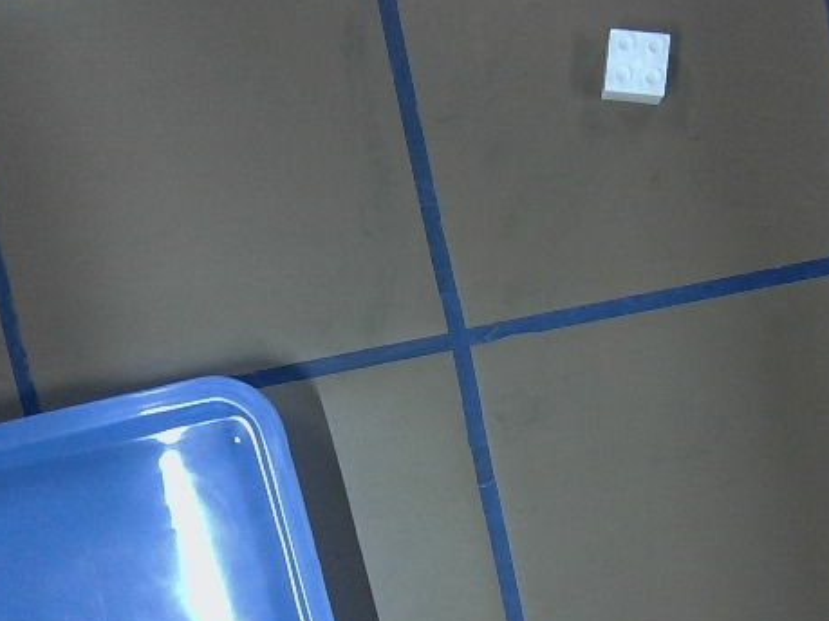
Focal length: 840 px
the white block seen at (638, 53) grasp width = 1.2 inches
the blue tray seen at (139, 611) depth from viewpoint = 19.0 inches
